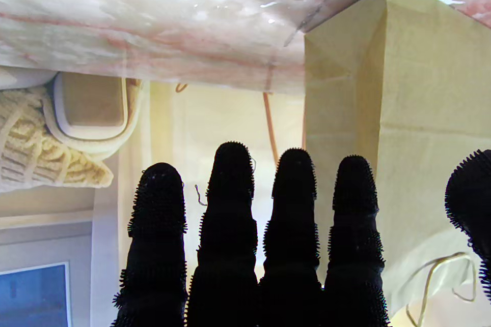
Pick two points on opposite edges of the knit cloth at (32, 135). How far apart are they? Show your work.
True size ≈ 15.6 cm
Endpoints: (29, 88), (36, 186)
Size in pixels = sqrt((36 - 29)^2 + (186 - 88)^2) = 98 px
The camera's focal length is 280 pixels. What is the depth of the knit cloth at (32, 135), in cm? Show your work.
Distance from the camera = focal length * true size / size in pixels = 280 * 15.6 / 98 = 44.6 cm
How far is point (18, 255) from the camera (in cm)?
37.8
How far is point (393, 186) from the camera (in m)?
0.22
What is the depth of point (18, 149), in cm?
41.8
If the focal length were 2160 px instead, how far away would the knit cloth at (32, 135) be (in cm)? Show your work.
Distance from the camera = focal length * true size / size in pixels = 2160 * 15.6 / 98 = 343.8 cm
